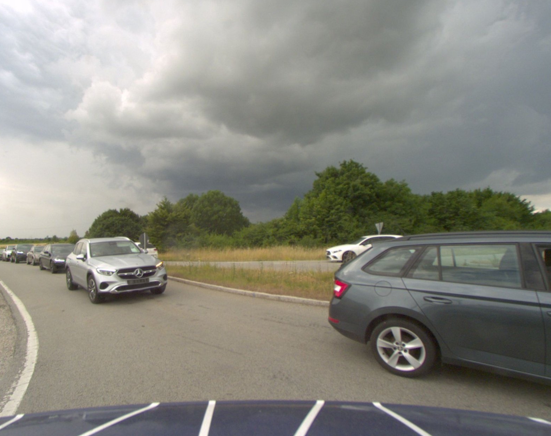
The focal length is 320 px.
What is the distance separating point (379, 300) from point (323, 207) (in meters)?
31.7

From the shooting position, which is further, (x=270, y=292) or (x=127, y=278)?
(x=270, y=292)

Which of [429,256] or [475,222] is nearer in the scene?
[429,256]

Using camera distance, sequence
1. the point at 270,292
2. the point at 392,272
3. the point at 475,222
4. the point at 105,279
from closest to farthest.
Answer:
the point at 392,272 → the point at 105,279 → the point at 270,292 → the point at 475,222

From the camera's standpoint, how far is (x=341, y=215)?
3480 cm

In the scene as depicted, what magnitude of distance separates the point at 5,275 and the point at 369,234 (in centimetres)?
3032

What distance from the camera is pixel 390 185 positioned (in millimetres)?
38088

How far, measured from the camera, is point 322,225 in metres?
34.6

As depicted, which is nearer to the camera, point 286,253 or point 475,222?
point 286,253

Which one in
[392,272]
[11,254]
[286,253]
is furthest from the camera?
[11,254]

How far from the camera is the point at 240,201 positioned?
4206cm

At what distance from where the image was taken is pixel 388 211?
3620cm

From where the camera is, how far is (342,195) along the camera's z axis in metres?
36.3

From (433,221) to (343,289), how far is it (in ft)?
121

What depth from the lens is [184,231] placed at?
3607 centimetres

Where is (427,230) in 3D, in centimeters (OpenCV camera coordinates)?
(1451, 134, 3522)

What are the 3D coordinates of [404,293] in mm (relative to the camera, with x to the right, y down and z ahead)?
(1278, 790, 3577)

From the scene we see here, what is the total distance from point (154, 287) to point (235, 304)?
2.04 metres

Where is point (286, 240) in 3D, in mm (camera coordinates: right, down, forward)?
(802, 2185, 31178)

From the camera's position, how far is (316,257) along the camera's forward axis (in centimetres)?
2343

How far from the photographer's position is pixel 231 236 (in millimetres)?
36423

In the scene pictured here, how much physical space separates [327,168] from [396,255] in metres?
36.2

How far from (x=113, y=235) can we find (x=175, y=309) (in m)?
44.1
